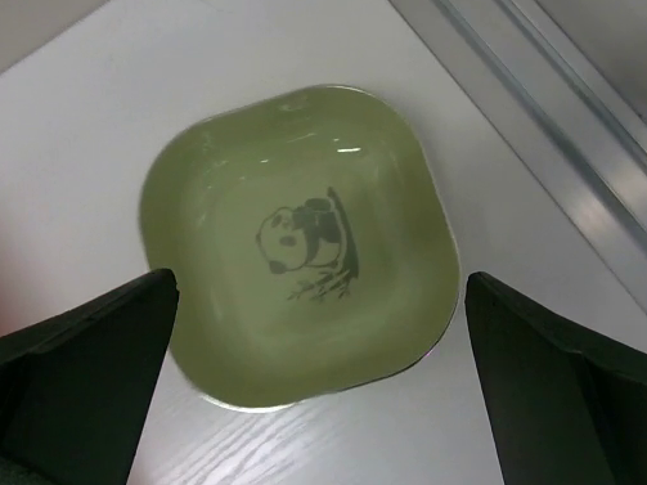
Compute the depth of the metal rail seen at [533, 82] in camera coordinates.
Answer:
28.7 centimetres
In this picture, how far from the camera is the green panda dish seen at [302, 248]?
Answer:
27.1 centimetres
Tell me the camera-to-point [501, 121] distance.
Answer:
28.3 centimetres
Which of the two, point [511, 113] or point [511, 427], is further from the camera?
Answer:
Point [511, 113]
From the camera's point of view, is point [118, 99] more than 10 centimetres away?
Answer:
Yes
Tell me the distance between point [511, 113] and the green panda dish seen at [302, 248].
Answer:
14.3 centimetres
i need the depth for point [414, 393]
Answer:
25.6 centimetres
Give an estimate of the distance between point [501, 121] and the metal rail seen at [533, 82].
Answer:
3.2 centimetres
